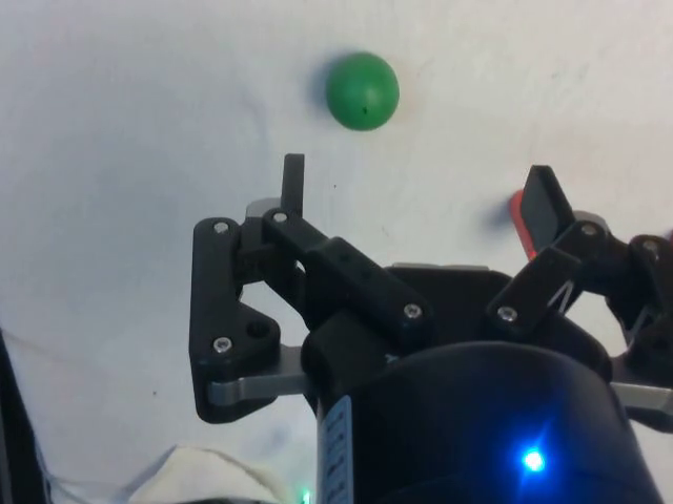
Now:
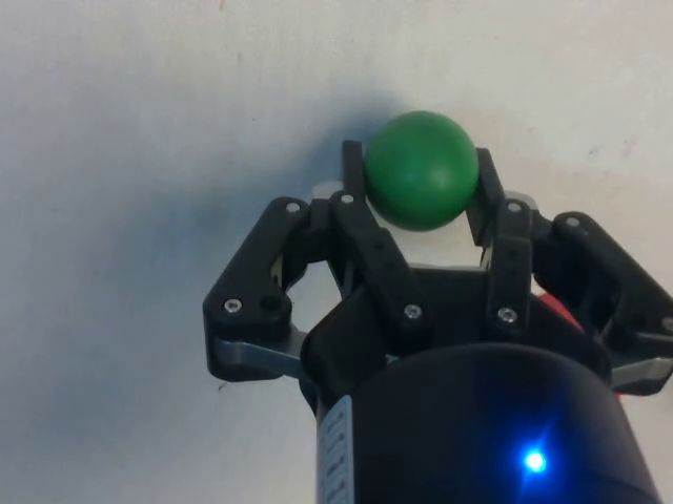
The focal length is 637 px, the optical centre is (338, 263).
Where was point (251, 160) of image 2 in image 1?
[308, 75]
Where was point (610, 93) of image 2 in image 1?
[567, 32]
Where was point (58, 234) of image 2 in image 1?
[172, 126]
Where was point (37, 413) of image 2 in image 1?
[145, 267]
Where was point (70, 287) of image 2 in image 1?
[177, 167]
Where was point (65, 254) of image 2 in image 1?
[175, 142]
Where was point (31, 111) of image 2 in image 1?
[162, 36]
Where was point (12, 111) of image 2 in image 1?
[149, 35]
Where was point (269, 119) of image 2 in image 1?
[322, 45]
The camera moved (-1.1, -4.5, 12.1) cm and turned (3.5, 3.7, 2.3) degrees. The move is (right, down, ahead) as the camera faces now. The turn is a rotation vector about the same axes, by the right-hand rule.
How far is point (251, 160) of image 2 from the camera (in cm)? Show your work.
In image 1: (308, 75)
Lens distortion: small
With the camera's turn undone = (308, 75) rotated by (-3.5, -3.7, -2.3) degrees = (261, 118)
Disparity in y = 118 - 160 = -42 px
Pixels from centre = 118 - 263 = -145 px
Depth = (focal length * move down - pixels from centre * move ahead) / disparity = (637 * (-4.5) - (-145) * 12.1) / (-42) = (-2866.5 - (-1754.5)) / (-42) = -1112 / (-42) = 26.5 cm
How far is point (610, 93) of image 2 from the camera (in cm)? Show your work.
In image 1: (567, 32)
Lens distortion: small
With the camera's turn undone = (567, 32) rotated by (-3.5, -3.7, -2.3) degrees = (509, 71)
Disparity in x = 509 - 610 = -101 px
Pixels from centre = 509 - 338 = 171 px
Depth = (focal length * move right - pixels from centre * move ahead) / disparity = (637 * (-1.1) - 171 * 12.1) / (-101) = (-700.7 - 2069.1) / (-101) = -2769.8 / (-101) = 27.4 cm
